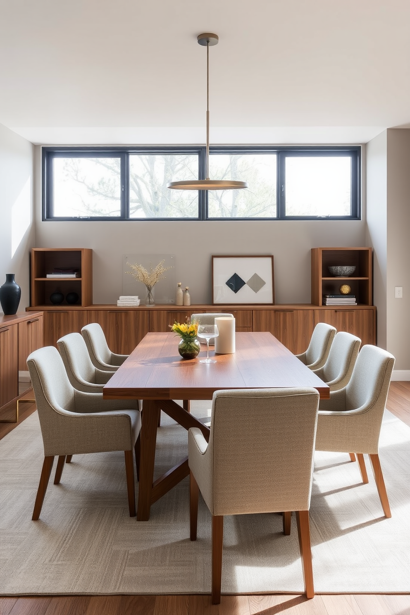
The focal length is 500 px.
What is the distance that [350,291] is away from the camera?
6.19 metres

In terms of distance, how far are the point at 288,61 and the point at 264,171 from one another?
103 inches

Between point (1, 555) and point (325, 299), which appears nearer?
point (1, 555)

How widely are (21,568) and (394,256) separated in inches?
188

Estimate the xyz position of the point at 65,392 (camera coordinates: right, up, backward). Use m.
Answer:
(-0.79, -0.48, -2.81)

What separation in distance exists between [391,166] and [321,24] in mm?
2816

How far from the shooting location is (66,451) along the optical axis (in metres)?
2.55

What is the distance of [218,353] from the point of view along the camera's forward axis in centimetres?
325

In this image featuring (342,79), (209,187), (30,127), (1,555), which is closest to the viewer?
(1,555)

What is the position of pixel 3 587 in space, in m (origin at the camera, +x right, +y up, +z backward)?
(-0.82, -1.13, -2.02)

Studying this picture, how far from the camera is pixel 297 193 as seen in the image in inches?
243

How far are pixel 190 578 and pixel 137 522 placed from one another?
55cm

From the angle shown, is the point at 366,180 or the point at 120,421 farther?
the point at 366,180

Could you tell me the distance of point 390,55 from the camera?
3471 millimetres

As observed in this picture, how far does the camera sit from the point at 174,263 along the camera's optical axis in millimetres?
6129

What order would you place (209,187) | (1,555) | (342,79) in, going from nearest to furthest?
(1,555) → (209,187) → (342,79)

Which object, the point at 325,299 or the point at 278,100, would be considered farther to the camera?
the point at 325,299

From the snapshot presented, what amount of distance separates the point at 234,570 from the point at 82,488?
1172 mm

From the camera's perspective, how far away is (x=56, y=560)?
86.6 inches

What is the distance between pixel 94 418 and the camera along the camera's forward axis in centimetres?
253

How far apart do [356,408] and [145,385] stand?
120cm

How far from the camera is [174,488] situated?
9.70ft

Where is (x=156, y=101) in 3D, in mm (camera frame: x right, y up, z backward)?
(-428, 1834, -4430)
